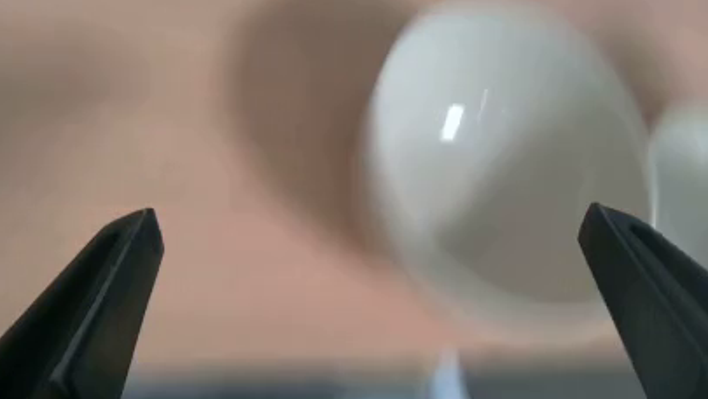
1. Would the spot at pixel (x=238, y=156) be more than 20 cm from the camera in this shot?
yes
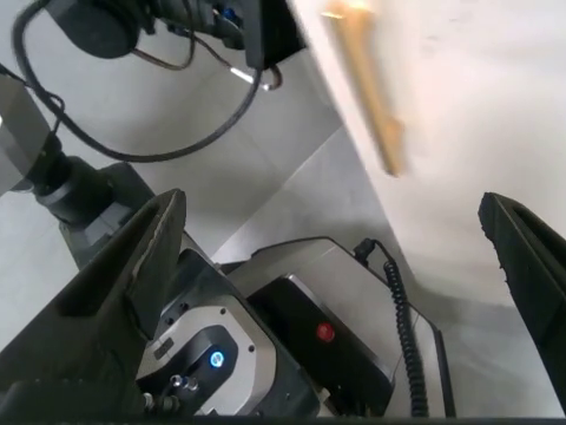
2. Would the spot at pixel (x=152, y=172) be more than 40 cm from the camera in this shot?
yes
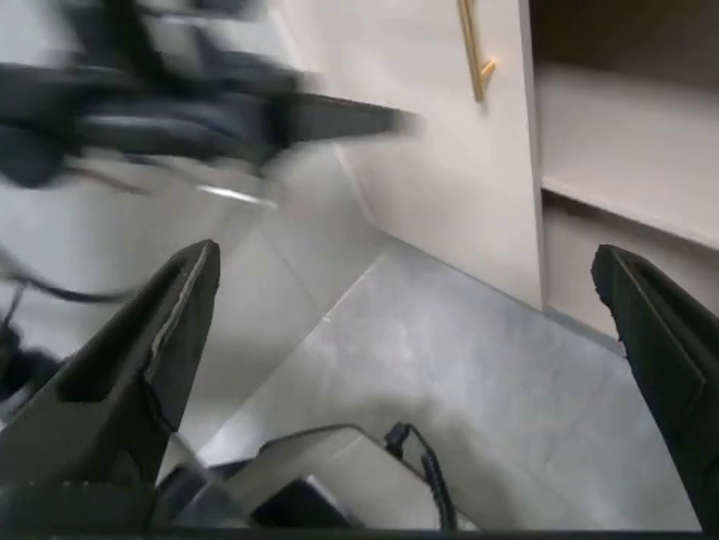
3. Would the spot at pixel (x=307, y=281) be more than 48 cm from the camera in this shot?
yes
